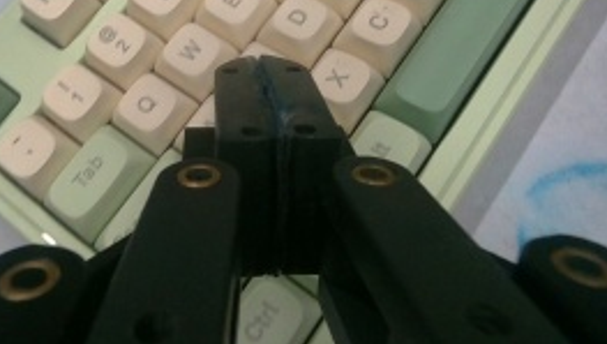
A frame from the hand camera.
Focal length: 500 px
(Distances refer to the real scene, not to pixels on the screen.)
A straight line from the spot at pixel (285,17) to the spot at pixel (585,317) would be twelve centimetres long.
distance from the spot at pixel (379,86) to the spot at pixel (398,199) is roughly eight centimetres
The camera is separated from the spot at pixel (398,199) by eight centimetres.
